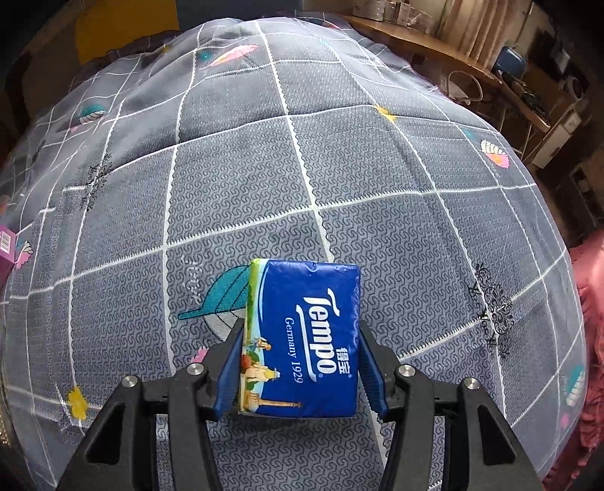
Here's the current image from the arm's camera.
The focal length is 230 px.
the blue tissue packet at 301,333 - width: 4.8 centimetres.
the blue tissue packet at 301,333 depth estimate: 9.2 centimetres.
